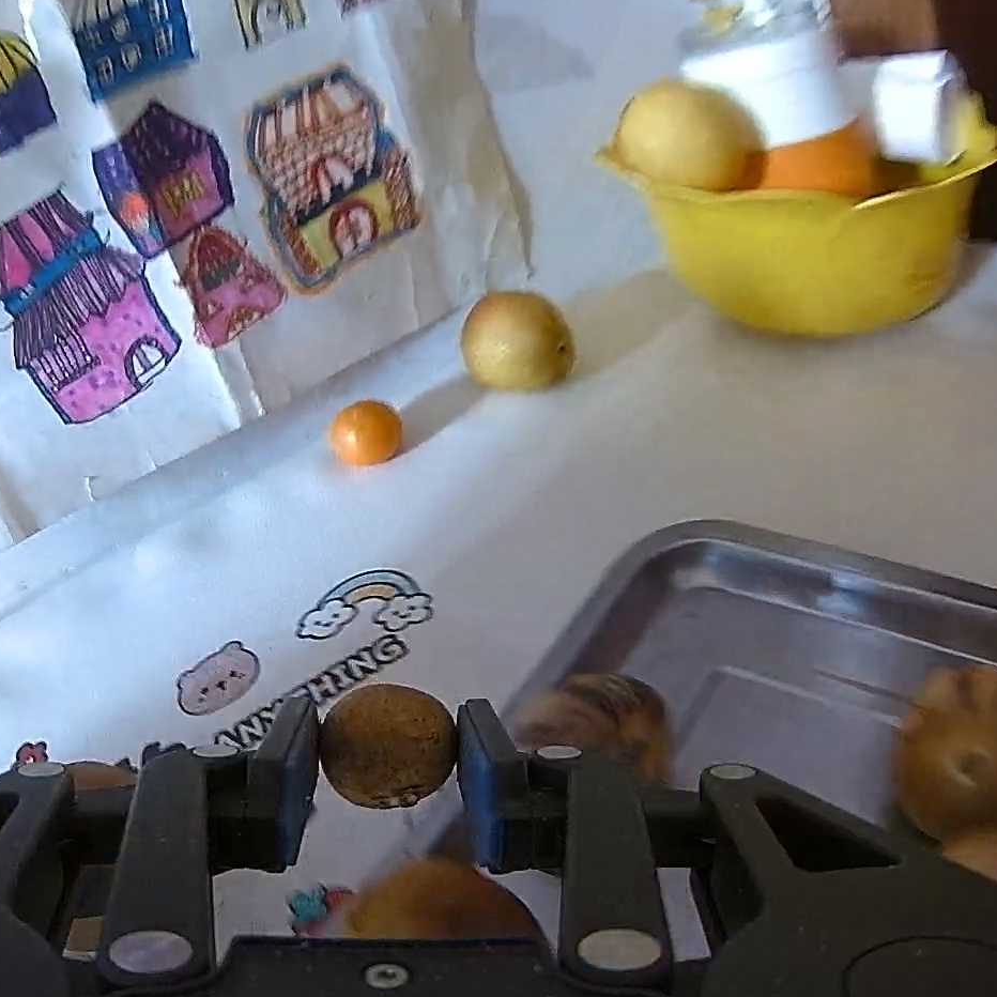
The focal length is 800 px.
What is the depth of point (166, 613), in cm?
37.3
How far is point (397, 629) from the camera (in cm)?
31.8
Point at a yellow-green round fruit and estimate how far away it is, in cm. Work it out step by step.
Location: (518, 340)
Edge pixels: (460, 341), (573, 341)
Size in pixels = 573 - 460 = 113 px
Actual size ~ 5.8 cm
Distance = focal length * actual size / size in pixels = 800 * 5.8 / 113 = 41.1 cm
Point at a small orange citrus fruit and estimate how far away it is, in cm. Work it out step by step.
Location: (368, 431)
Edge pixels: (328, 433), (403, 433)
Size in pixels = 403 - 328 = 75 px
Actual size ~ 3.7 cm
Distance = focal length * actual size / size in pixels = 800 * 3.7 / 75 = 39.5 cm
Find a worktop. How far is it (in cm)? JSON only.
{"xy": [753, 456], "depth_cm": 31.8}
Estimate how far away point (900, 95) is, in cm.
29.2
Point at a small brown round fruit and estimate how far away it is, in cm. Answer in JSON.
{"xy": [389, 747], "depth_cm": 13.0}
